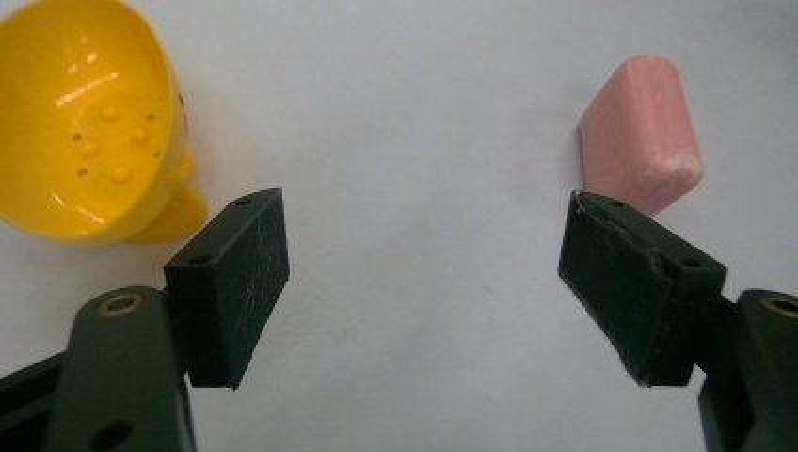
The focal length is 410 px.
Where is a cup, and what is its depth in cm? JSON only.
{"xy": [89, 123], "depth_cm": 18.7}
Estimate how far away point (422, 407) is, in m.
0.168
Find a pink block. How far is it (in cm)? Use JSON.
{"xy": [640, 136], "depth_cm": 18.4}
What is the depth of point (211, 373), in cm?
7.8
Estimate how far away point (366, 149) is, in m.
0.226
